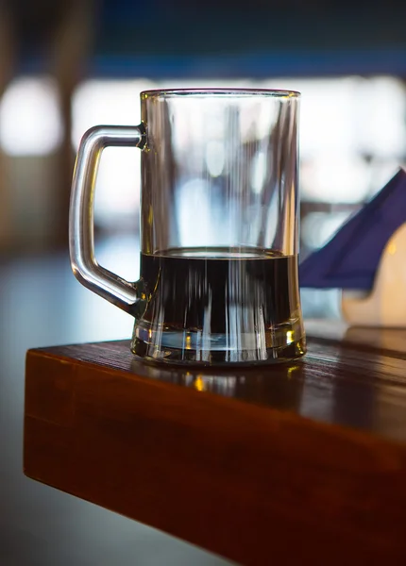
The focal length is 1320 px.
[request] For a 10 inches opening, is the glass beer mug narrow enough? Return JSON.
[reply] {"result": true}
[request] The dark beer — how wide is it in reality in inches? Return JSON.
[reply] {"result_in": 3.2}
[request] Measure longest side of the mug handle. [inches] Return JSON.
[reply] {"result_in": 3.8}
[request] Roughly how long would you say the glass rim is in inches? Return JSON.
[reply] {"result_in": 3.4}
